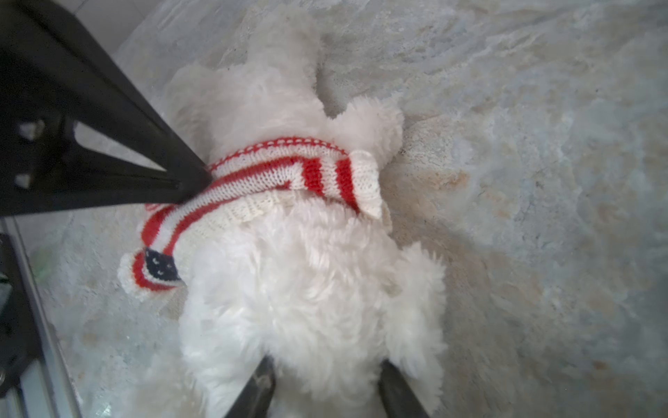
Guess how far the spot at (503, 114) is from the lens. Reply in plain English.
It's 172 mm away.

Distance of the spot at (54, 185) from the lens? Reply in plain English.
Estimated at 94 mm.

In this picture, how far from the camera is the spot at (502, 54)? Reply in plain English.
The depth is 188 mm.

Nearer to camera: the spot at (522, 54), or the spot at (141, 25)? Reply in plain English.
Should be the spot at (522, 54).

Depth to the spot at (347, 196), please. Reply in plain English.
105 mm, roughly.

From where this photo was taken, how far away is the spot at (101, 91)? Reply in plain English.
I'd estimate 80 mm.

